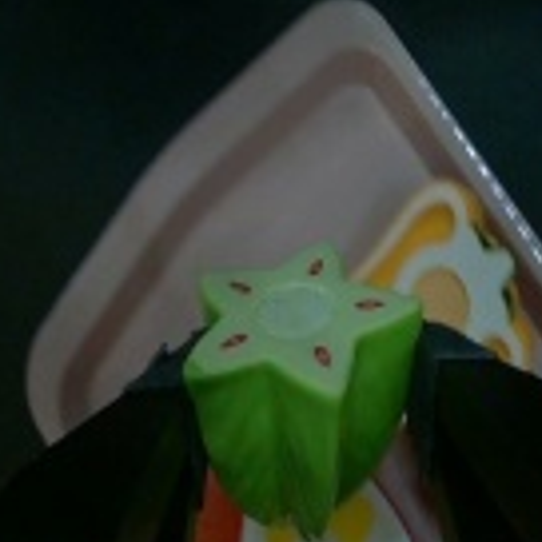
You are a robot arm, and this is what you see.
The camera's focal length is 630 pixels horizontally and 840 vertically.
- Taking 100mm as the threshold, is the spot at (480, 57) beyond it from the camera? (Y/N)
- Y
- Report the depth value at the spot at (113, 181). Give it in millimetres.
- Around 207mm.
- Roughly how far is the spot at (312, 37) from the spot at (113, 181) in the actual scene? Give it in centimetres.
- Roughly 7.4cm.
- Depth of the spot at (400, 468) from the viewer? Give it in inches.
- I'd say 7.2in.
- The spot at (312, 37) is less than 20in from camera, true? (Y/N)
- Y
